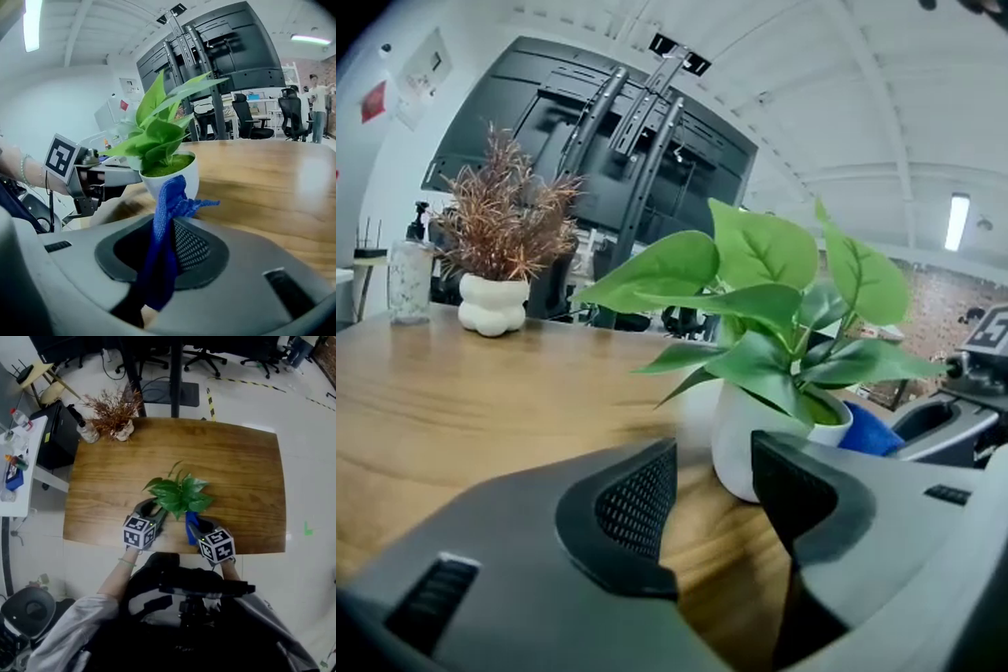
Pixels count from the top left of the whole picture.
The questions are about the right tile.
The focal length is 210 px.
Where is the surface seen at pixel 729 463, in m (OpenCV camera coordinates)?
(0.037, 0.089, 0.124)

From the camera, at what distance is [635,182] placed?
1.773ft

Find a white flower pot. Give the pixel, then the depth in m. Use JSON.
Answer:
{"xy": [743, 440], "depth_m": 0.113}

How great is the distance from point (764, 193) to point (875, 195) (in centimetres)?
172.7

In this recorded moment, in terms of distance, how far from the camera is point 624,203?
0.60m

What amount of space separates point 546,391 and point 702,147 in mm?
838

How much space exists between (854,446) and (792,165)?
3.36 metres

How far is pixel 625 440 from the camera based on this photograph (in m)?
0.16

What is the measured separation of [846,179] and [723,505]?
3504 mm

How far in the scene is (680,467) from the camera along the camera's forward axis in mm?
148

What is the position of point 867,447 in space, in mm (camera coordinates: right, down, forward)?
(136, 83, 96)

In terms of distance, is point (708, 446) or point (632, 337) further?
point (632, 337)

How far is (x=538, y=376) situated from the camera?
221mm

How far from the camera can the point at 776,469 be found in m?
0.08

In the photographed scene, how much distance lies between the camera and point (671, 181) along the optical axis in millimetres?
663

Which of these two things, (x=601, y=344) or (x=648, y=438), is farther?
(x=601, y=344)

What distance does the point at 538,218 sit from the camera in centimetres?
26.0

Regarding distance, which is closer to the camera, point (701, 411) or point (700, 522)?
point (700, 522)
